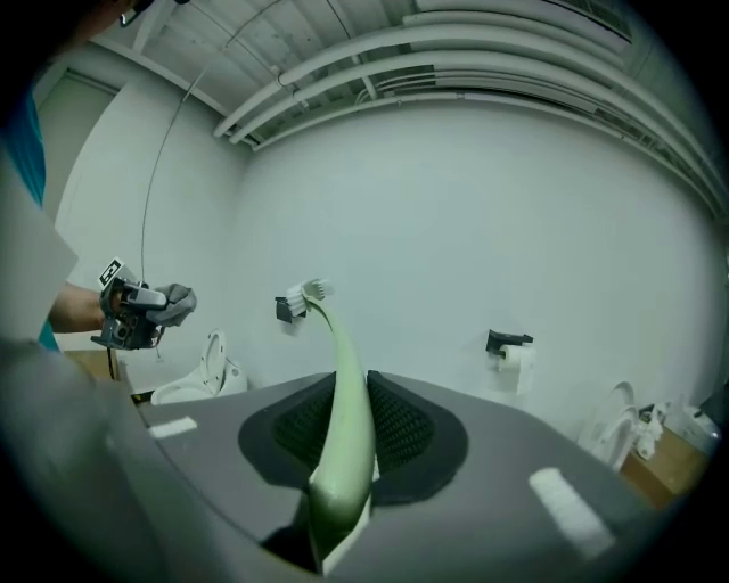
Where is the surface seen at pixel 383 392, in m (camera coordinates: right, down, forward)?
(0.012, 0.060, 0.088)

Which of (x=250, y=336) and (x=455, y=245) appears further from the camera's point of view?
(x=250, y=336)

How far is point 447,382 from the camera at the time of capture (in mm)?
678

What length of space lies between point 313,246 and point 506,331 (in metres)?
1.082

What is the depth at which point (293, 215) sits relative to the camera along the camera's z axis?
42.37 inches

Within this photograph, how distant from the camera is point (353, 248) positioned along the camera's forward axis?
894mm

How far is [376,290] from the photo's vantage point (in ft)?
2.735

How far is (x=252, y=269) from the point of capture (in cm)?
119.0

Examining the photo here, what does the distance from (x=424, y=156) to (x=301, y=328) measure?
1.212m

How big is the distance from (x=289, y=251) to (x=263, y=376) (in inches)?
36.07

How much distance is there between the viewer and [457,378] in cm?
66.4

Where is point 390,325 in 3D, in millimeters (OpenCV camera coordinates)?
(132, 181, 795)

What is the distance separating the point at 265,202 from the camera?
3.978 ft

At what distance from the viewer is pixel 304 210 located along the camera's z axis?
104.4 cm

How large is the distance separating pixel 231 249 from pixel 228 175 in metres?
0.773

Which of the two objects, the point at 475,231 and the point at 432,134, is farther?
the point at 432,134

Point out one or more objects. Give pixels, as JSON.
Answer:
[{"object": "brush", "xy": [340, 456]}]

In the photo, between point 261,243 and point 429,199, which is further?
point 261,243
